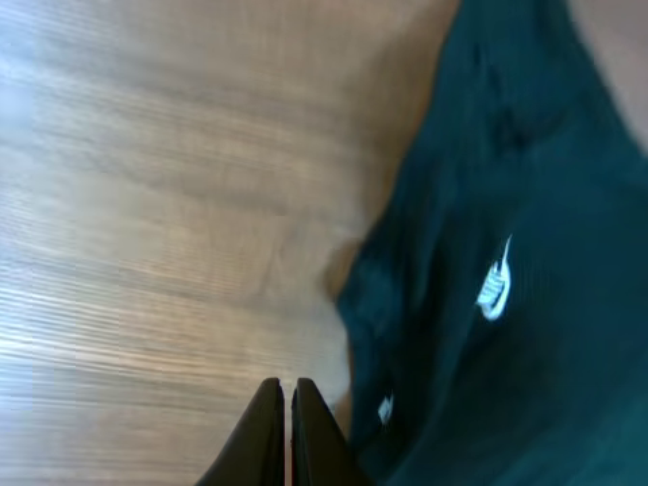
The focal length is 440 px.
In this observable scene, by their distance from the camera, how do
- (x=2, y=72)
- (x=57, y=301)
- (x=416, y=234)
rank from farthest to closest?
(x=416, y=234)
(x=57, y=301)
(x=2, y=72)

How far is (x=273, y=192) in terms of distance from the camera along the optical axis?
0.217 meters

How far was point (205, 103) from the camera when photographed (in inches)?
7.65

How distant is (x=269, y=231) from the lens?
8.76 inches

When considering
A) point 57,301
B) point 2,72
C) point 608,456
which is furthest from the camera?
point 608,456

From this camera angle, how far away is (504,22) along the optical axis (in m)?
0.224

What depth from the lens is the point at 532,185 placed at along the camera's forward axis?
0.259 meters

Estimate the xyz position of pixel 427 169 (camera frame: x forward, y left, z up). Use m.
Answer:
(0.236, -0.054, 0.039)

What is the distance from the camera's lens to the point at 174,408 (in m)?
0.238

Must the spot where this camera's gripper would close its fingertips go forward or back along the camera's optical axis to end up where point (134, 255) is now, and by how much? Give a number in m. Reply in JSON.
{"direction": "forward", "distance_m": 0.111}

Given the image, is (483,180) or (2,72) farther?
(483,180)

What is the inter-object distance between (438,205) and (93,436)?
22.6 cm

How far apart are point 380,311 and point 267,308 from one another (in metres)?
0.064

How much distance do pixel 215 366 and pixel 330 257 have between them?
8.7 cm

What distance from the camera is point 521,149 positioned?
0.818 feet

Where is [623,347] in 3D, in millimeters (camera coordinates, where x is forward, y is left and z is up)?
(327, -213, -75)

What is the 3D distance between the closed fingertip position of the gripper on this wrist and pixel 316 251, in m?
0.142

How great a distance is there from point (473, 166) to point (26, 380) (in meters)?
0.257

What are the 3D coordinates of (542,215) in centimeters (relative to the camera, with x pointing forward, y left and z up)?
(26.8, -12.8, 1.6)

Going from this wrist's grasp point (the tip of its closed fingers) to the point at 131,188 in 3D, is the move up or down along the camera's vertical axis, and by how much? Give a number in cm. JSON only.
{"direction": "up", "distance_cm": 5.9}

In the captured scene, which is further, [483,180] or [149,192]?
[483,180]

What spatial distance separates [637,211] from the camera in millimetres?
290

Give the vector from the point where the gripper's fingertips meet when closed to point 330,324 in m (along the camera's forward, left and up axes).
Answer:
(0.155, -0.011, -0.012)

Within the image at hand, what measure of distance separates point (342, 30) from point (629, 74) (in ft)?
0.562

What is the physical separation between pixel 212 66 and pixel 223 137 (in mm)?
31

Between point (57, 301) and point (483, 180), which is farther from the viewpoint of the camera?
point (483, 180)

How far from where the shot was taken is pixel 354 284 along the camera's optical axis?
24.4 centimetres
